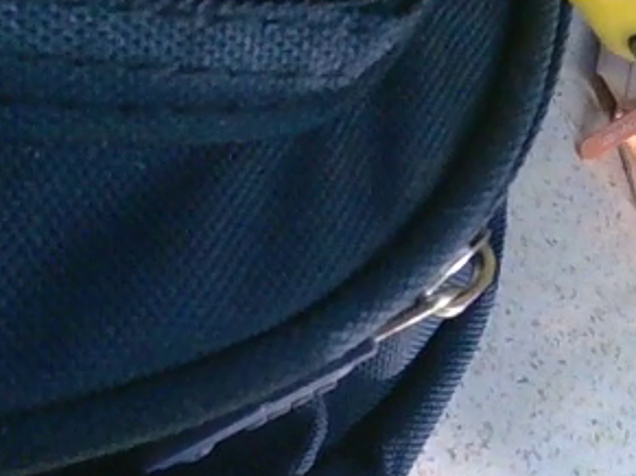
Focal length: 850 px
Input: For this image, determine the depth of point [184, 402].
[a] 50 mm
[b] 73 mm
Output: b
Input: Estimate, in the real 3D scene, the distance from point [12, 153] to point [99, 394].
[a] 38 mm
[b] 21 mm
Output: b
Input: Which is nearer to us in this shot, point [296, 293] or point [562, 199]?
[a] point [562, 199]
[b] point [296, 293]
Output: b
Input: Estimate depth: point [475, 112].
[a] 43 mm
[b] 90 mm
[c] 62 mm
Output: b
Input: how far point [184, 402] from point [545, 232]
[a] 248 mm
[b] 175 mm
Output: a
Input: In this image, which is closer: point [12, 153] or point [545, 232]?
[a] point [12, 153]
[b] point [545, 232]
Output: a
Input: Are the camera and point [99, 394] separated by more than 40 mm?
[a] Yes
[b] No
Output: a
